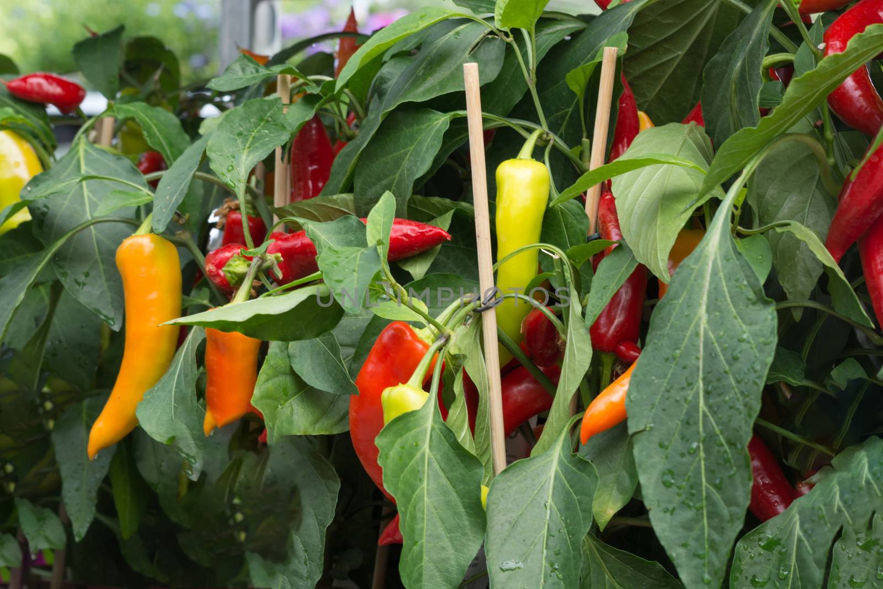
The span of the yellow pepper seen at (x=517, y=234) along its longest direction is 12.4 cm.
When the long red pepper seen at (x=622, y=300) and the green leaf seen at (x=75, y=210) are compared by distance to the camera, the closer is the long red pepper.
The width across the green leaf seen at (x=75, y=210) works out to 6.1 cm.
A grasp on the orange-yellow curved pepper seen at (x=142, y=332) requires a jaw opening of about 2.9 cm.
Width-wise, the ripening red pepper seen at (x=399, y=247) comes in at 2.7 cm.
